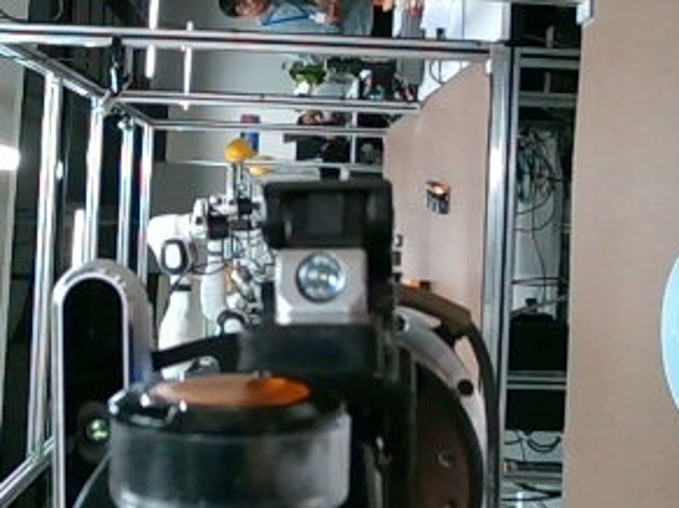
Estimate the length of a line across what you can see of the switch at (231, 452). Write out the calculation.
Actual size ≈ 3.5 cm
Edges: (106, 452), (346, 452)
Size in pixels = 346 - 106 = 240 px
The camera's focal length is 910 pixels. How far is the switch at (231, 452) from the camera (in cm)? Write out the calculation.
Distance from the camera = focal length × actual size / size in pixels = 910 × 3.5 / 240 = 13.3 cm
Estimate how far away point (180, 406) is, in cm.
13.1
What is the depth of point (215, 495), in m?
0.122
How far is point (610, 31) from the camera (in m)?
1.268
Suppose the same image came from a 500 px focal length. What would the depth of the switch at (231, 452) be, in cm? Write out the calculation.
Distance from the camera = focal length × actual size / size in pixels = 500 × 3.5 / 240 = 7.3 cm
